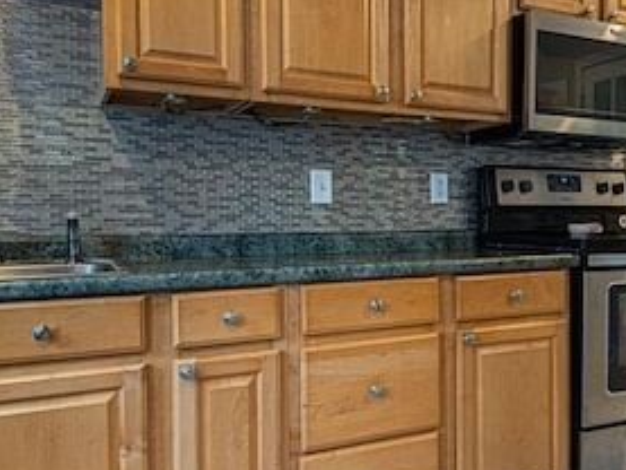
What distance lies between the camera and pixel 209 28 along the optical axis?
2016 mm

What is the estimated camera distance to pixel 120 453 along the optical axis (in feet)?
5.50

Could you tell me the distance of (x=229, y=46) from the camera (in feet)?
6.68

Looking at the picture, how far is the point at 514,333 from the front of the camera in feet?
6.77

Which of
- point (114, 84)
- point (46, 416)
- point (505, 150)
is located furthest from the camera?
point (505, 150)

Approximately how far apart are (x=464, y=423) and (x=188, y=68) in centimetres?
126

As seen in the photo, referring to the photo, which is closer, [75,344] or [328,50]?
[75,344]

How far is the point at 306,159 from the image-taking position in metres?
2.44

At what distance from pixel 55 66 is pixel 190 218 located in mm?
567

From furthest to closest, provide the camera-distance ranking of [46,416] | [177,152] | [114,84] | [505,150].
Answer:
[505,150] > [177,152] > [114,84] > [46,416]

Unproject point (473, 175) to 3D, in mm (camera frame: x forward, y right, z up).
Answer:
(2677, 626, 232)

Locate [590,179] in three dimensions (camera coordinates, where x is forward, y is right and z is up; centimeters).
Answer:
(276, 114, 23)

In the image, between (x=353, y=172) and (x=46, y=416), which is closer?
(x=46, y=416)

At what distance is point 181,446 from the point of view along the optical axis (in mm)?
1723

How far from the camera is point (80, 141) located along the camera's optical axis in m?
2.22

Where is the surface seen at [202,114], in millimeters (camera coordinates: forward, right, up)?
(2323, -331, 378)

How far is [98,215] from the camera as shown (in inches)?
87.5

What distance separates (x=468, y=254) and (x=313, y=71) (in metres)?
0.80

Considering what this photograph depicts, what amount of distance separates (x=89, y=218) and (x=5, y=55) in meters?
0.49

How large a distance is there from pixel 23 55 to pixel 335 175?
0.98 metres

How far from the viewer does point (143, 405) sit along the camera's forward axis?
169 centimetres

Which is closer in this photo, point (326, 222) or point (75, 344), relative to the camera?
point (75, 344)

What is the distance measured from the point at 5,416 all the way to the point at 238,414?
0.49m
